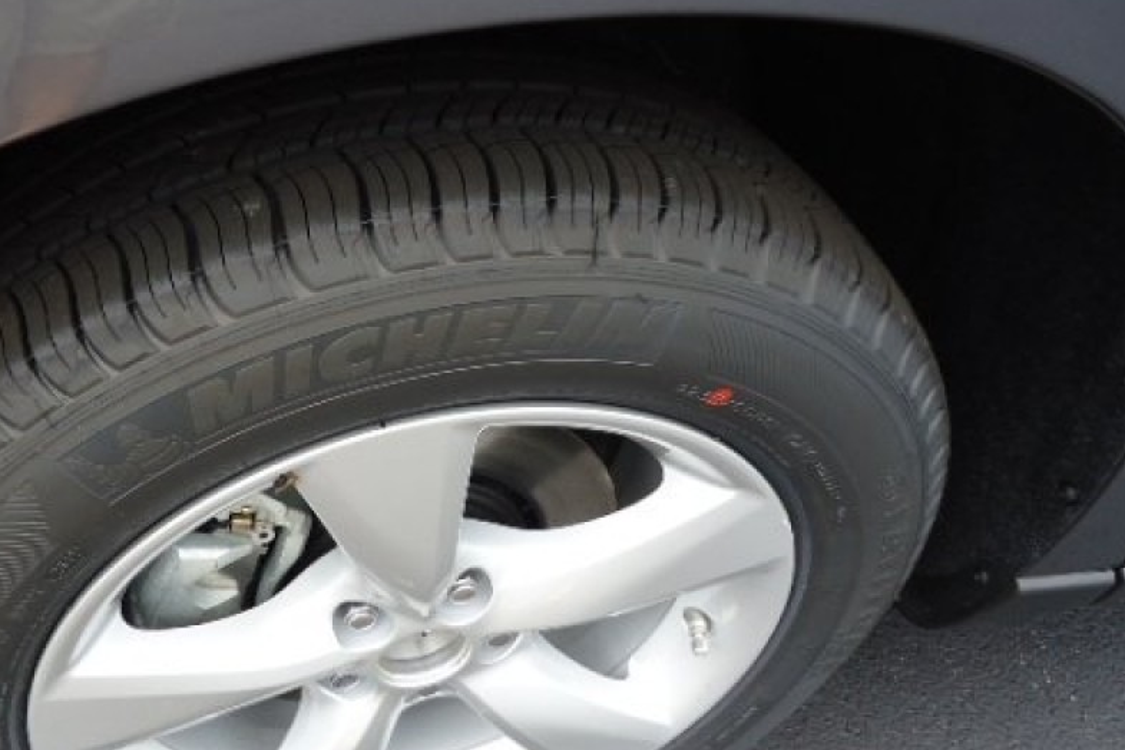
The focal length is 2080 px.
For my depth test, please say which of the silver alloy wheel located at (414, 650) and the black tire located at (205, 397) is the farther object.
The silver alloy wheel.
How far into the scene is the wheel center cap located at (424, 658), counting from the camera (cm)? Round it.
Around 137 centimeters.
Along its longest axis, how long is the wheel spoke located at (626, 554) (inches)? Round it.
Around 8 inches.
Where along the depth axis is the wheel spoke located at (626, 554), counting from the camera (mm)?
Around 1317 millimeters.
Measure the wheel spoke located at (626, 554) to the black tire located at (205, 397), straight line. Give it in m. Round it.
Around 0.32 meters.
